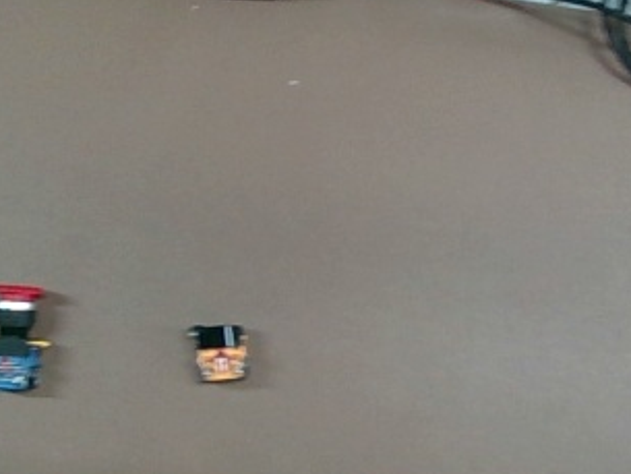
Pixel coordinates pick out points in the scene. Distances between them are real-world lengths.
What distance separates the point at (17,361) from the point at (398,174)?
It comes to 322 mm.
What's the distance from my viewpoint to the point at (398,174)?
650 mm, roughly.
The point at (458,38): more than 380 mm from the lens or not?
yes
Estimate how far from the lens the point at (205,456) is.
Somewhere near 616 mm.
